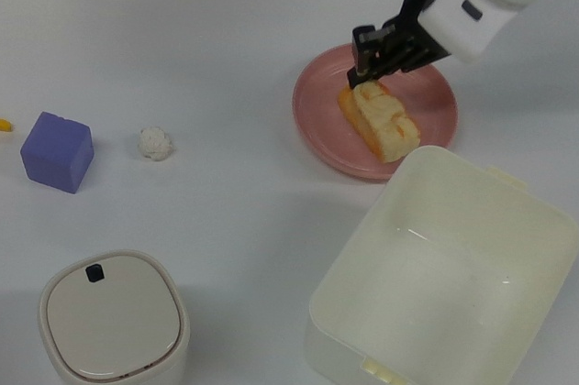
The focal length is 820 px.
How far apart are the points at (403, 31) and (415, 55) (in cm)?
5.2
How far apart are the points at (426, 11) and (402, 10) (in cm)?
9.3
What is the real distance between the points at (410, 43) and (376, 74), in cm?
8.1
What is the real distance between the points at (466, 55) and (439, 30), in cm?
3.4
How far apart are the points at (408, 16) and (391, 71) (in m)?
0.10
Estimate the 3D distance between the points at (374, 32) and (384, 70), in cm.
8.7
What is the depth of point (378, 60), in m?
0.87
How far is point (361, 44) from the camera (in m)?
0.83
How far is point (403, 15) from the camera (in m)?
0.81
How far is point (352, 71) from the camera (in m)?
0.91
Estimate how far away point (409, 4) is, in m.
0.80
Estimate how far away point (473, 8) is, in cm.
72.0
